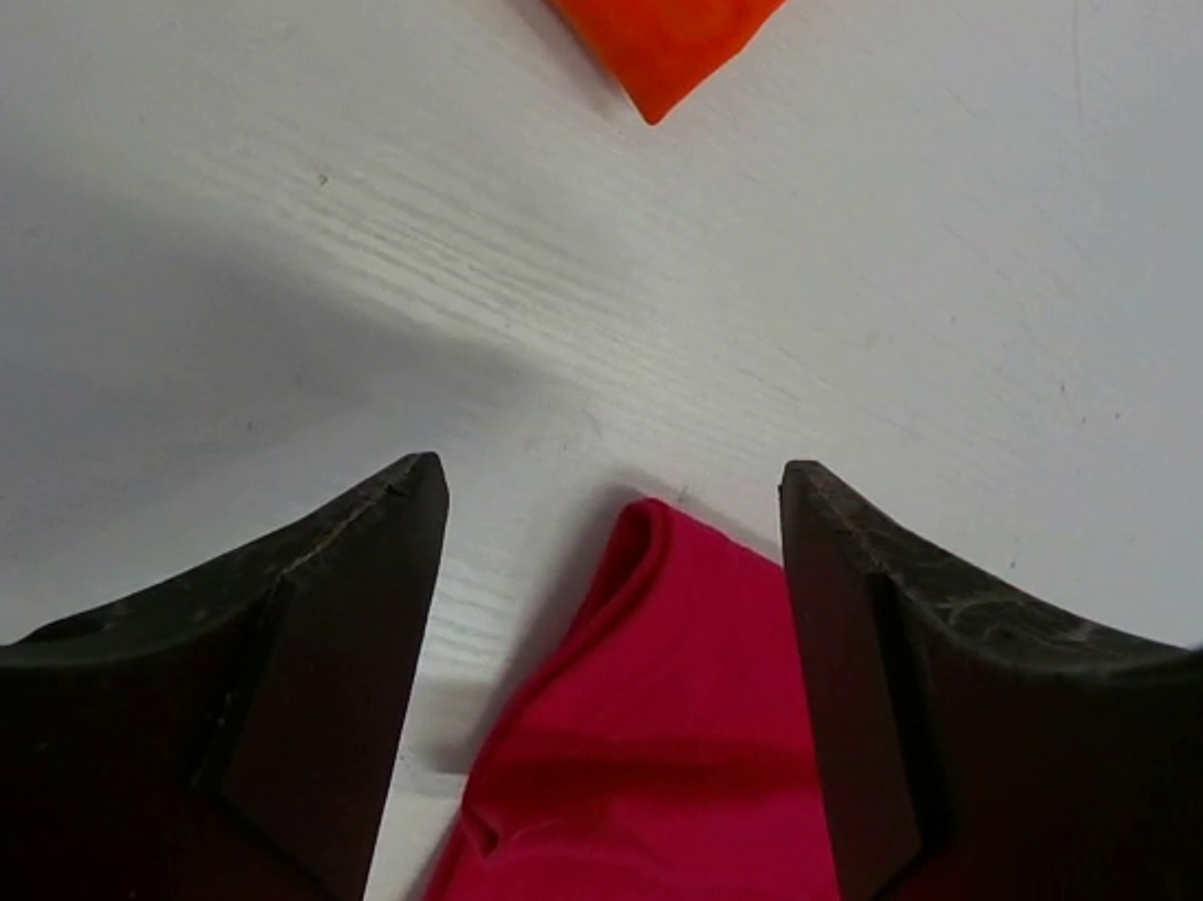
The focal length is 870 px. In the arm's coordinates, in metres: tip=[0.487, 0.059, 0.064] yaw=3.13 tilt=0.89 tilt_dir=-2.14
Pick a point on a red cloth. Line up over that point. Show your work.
Red cloth: at (644, 774)
Where the gripper would land: (511, 432)
Error right in the picture: about 0.031 m
Error up in the picture: about -0.089 m
Picture right, in the arm's axes = (cos(yaw), sin(yaw)) = (cos(3.13), sin(3.13)) = (-1.000, 0.012)
Picture up, in the arm's axes = (-sin(yaw), cos(yaw)) = (-0.012, -1.000)
Move = error right * picture right + error up * picture up = 0.031 * (-1.000, 0.012) + (-0.089) * (-0.012, -1.000) = (-0.030, 0.089) m
New position = tip + move = (0.487, 0.059) + (-0.030, 0.089) = (0.457, 0.148) m
Length of the move = sqrt((-0.030)^2 + 0.089^2) = 0.094 m
Lined up before the move (within 0.02 m)? 0.094 >= 0.02, so no
